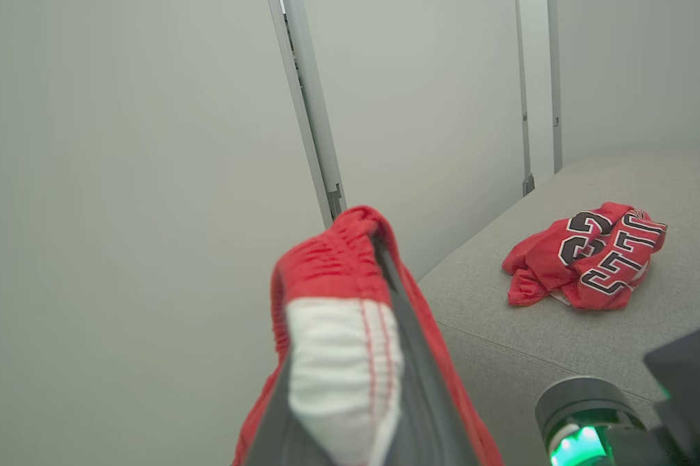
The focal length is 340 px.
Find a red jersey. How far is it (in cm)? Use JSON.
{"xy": [587, 255], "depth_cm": 42.6}
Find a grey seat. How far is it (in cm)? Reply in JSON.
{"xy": [685, 302], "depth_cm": 38.6}
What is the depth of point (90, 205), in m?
0.452
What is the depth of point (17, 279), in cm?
40.3
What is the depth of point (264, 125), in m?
0.627
